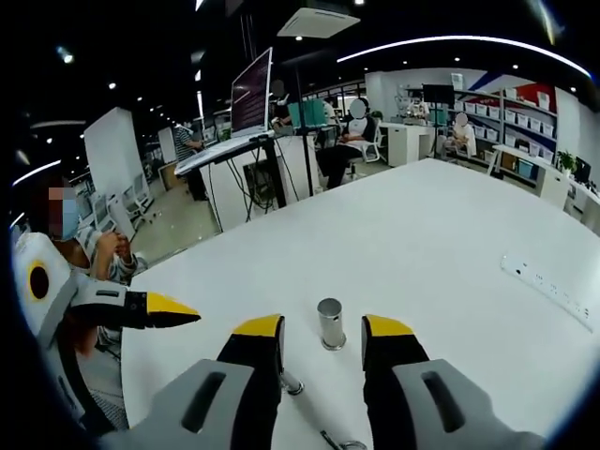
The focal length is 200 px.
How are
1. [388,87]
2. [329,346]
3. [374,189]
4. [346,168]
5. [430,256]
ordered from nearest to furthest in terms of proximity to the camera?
[329,346], [430,256], [374,189], [346,168], [388,87]

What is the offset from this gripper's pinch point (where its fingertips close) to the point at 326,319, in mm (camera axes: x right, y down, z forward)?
(6, 8, 18)

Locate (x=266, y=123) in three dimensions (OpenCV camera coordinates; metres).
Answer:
(-0.112, -0.255, 0.421)

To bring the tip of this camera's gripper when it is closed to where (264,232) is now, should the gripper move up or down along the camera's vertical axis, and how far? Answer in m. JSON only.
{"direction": "up", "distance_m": 0.055}

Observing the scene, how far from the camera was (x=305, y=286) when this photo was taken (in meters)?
0.26

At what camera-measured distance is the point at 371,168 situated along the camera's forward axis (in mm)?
2919

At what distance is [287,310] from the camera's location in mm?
225

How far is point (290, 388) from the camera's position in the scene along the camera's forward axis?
135 mm

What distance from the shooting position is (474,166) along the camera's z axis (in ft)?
8.97

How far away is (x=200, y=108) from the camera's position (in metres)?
3.79

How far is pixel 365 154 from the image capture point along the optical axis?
2125mm

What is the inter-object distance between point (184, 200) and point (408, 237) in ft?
12.82

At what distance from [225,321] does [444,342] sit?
0.847 ft

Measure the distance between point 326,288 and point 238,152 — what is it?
444 mm

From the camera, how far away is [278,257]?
0.32 meters

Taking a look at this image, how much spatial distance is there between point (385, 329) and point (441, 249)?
0.26 meters

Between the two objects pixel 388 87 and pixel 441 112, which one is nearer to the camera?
pixel 441 112

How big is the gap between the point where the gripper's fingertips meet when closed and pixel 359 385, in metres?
0.09

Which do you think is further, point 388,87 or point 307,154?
point 388,87

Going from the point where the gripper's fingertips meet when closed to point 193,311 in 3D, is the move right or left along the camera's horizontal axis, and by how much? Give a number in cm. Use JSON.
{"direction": "left", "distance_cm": 10.4}

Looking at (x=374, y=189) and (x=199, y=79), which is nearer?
(x=374, y=189)

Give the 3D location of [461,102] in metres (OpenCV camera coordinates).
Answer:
(3.490, -2.985, 2.945)

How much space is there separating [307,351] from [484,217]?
45.6 centimetres

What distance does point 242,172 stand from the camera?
1.78m

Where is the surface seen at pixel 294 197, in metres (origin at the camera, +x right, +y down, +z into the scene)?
(-0.195, -0.338, 2.072)

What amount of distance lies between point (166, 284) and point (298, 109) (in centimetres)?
165.7

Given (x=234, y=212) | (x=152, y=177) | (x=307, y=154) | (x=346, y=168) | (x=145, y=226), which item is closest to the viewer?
(x=307, y=154)
